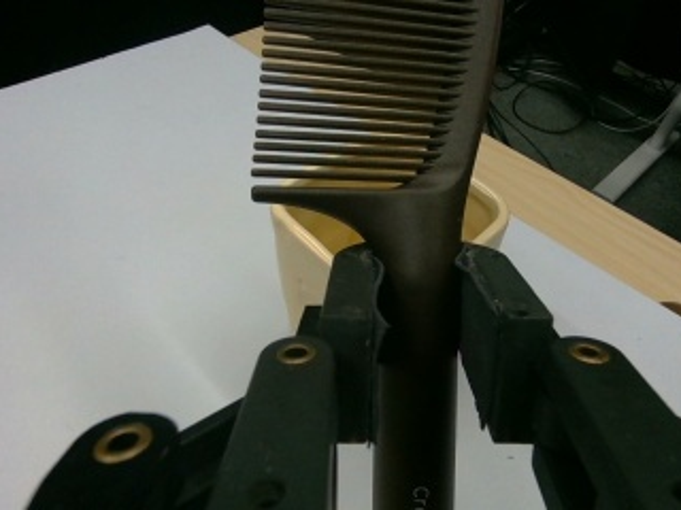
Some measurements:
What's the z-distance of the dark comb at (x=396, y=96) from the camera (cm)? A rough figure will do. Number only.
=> 10
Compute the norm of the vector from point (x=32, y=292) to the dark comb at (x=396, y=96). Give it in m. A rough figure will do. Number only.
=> 0.29
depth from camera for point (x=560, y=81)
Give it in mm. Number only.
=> 1730
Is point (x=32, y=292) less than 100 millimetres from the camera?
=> Nope.
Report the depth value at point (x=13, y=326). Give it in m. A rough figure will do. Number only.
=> 0.28
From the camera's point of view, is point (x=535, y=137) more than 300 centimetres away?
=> Nope.
